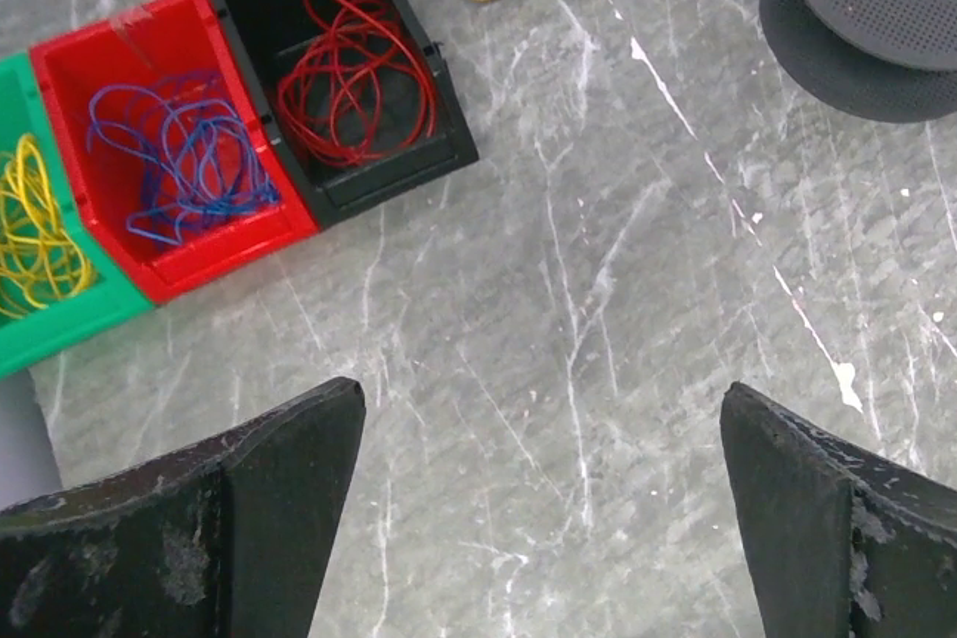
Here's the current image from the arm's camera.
50cm forward along the gripper axis — would that still leave it short of the red bin at (220, 247)?
[1] No
[2] Yes
1
Please report the distance between the lens and the black bin at (390, 180).
[1] 44cm
[2] 74cm
[3] 123cm
1
